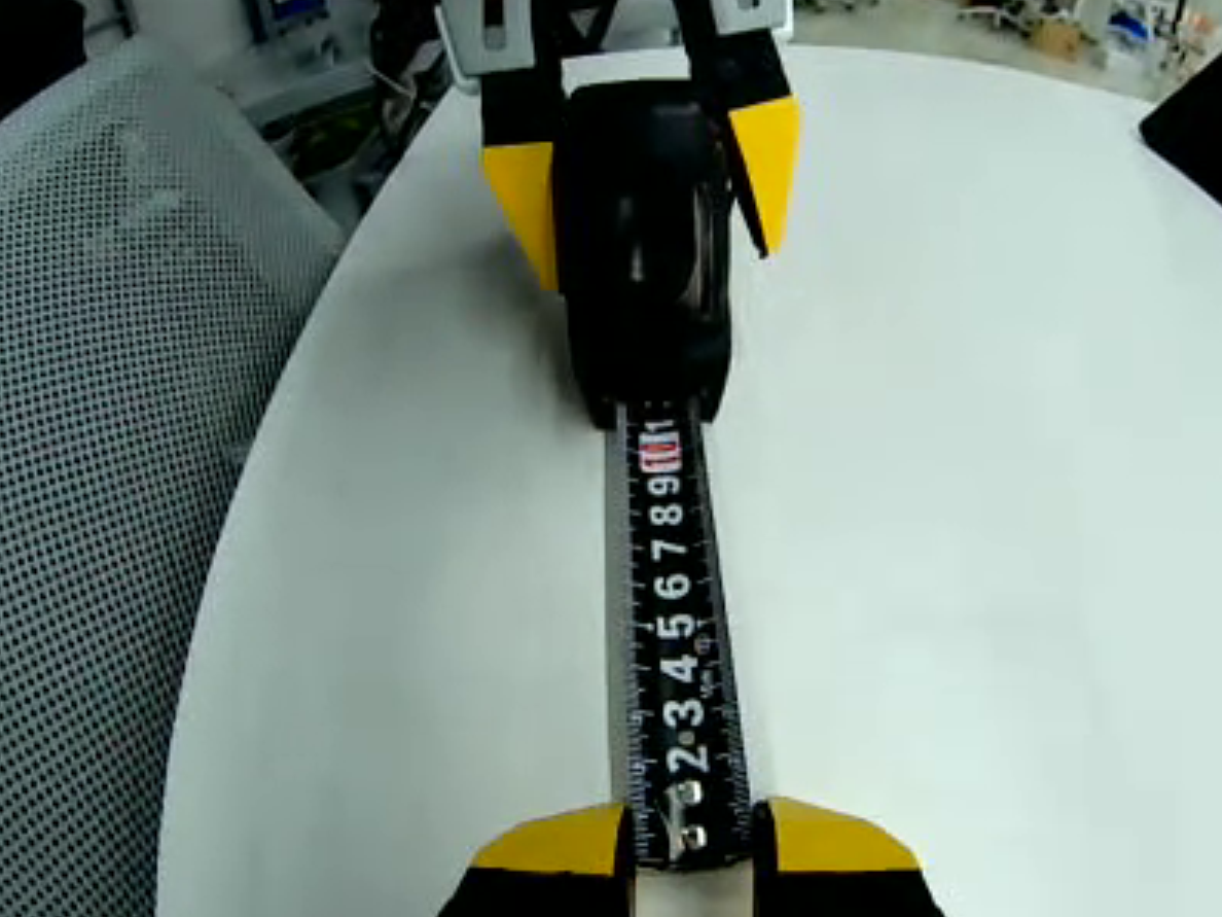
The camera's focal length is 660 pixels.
how far away is the short dark numbered blade from the camera in this shot

12.7 centimetres

In the real world, how wide is the short dark numbered blade?

2.1 centimetres

